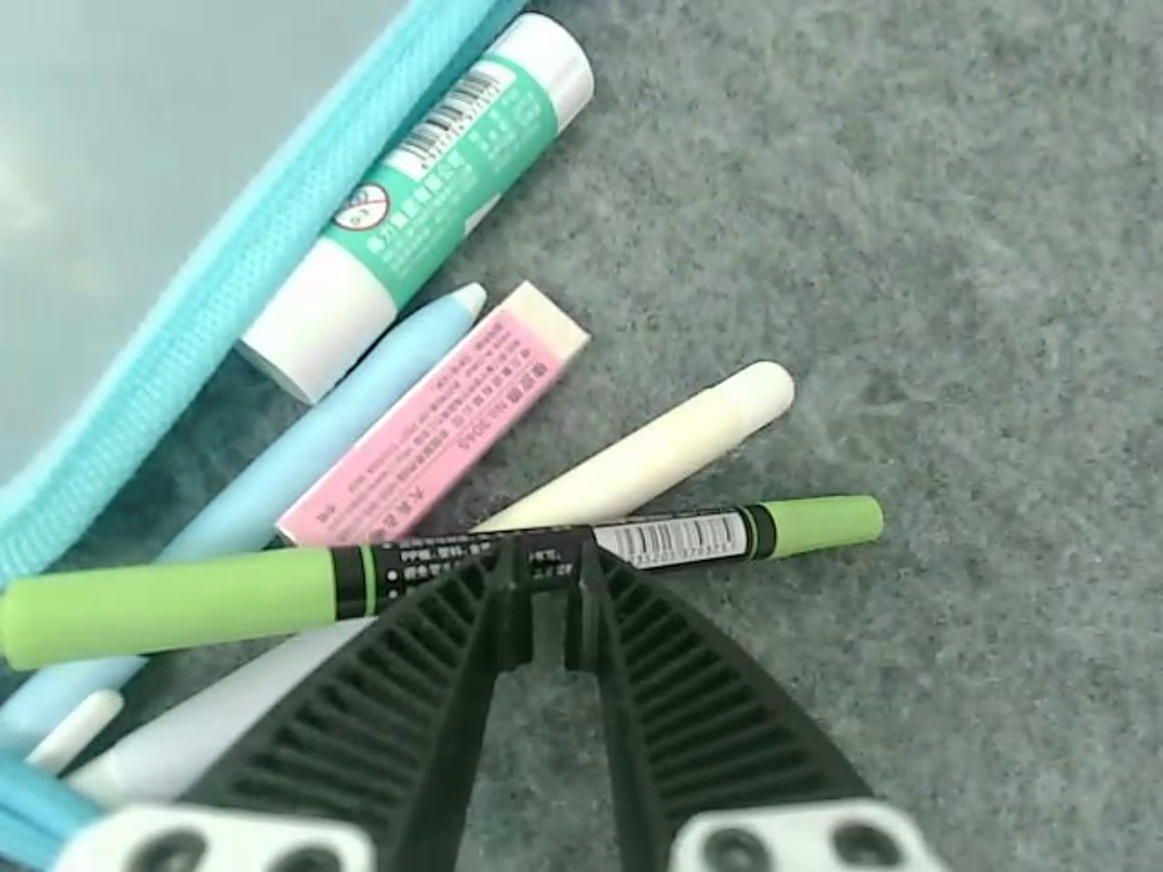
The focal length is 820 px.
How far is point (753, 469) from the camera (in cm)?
16.3
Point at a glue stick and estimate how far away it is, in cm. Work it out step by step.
Position in the image: (422, 184)
Edge pixels: (268, 375), (569, 35)
Size in the image = sqrt((569 - 268)^2 + (375 - 35)^2) = 454 px
True size ≈ 8.6 cm
Depth = focal length * true size / size in the image = 820 * 8.6 / 454 = 15.5 cm
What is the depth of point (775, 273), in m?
0.172
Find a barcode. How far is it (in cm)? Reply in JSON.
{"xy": [447, 131], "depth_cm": 14.9}
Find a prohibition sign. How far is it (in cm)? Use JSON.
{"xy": [373, 206], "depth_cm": 14.2}
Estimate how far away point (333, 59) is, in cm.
16.3
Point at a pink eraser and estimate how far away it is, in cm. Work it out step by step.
Position in the image: (437, 436)
Edge pixels: (402, 399), (469, 468)
Size in the image = sqrt((469 - 402)^2 + (468 - 399)^2) = 96 px
True size ≈ 1.6 cm
Depth = focal length * true size / size in the image = 820 * 1.6 / 96 = 13.7 cm
